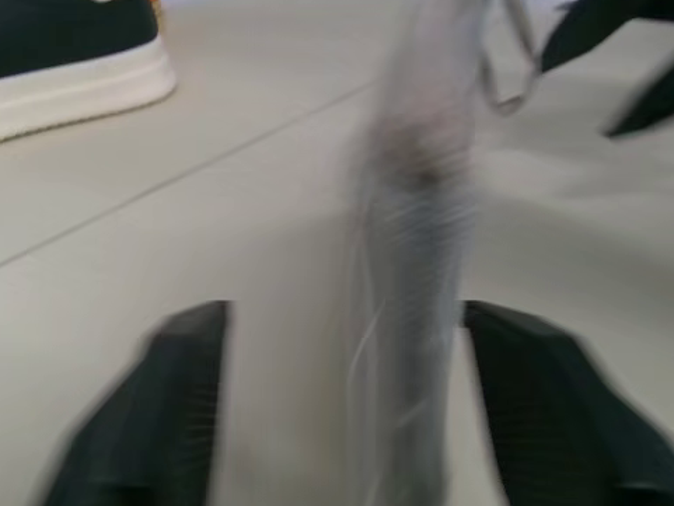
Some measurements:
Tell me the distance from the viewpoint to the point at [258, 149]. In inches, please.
13.3 inches
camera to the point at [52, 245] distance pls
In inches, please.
9.9 inches
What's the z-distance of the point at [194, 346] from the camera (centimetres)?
7.8 centimetres
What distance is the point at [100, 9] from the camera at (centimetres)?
35.6 centimetres
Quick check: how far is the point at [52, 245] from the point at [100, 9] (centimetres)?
18.9 centimetres
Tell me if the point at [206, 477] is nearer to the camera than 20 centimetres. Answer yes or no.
yes
